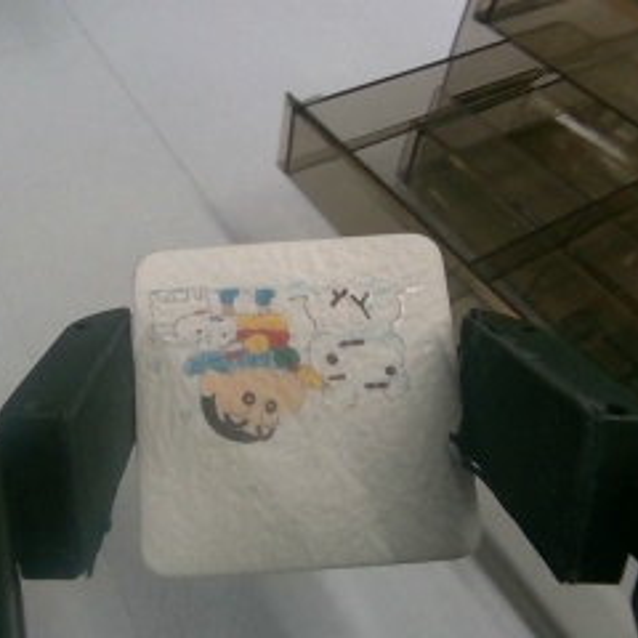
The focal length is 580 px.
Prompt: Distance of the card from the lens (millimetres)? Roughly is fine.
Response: 86mm

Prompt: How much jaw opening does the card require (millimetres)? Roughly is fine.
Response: 49mm

